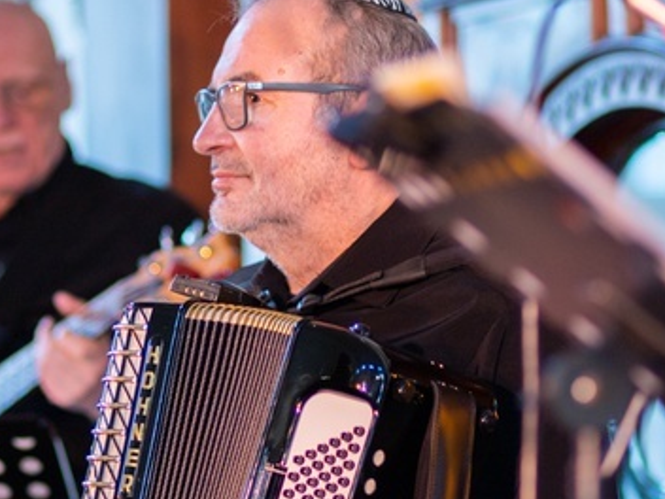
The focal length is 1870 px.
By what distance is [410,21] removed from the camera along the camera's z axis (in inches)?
137

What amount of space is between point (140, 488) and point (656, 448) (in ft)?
6.75

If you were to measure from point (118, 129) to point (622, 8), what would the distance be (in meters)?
2.14

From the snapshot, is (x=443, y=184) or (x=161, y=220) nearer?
(x=443, y=184)

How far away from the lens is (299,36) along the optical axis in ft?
11.0

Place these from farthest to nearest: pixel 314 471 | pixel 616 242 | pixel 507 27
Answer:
pixel 507 27
pixel 314 471
pixel 616 242

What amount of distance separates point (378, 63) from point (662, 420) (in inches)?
66.3

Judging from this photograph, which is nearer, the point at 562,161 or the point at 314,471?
the point at 562,161

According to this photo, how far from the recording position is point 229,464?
2927 millimetres

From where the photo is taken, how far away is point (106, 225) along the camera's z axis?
5266 millimetres

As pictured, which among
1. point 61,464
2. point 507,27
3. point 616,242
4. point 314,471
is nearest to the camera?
point 616,242

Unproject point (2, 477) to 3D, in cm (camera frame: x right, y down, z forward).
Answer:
(-73, 50, 410)

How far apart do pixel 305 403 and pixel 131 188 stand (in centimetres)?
257

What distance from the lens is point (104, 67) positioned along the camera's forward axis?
6241 millimetres

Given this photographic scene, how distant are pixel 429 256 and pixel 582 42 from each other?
5.58 feet

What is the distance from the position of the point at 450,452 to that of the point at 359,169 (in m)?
0.66

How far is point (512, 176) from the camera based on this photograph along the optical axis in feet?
6.04

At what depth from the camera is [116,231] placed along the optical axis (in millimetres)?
5231

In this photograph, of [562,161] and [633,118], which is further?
[633,118]

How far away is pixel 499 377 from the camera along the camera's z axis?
3099mm

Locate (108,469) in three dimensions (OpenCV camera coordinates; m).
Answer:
(-0.36, 0.36, 3.01)

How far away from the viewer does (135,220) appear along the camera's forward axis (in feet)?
17.1

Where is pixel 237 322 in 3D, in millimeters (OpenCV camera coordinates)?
(-151, 115, 2957)
